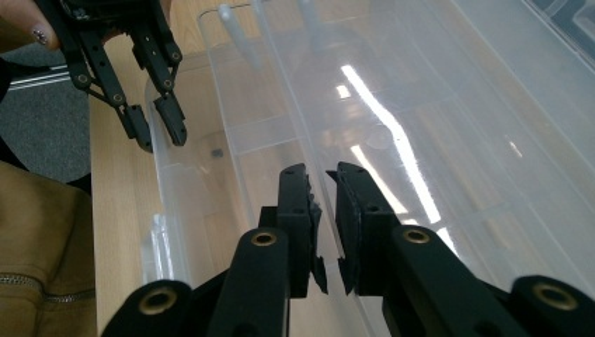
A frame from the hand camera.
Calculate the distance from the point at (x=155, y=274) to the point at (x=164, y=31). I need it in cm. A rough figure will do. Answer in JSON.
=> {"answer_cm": 18}
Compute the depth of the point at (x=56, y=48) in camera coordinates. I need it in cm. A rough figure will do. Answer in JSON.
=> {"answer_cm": 19}
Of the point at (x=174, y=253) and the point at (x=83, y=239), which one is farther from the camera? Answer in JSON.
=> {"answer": "point at (x=83, y=239)"}
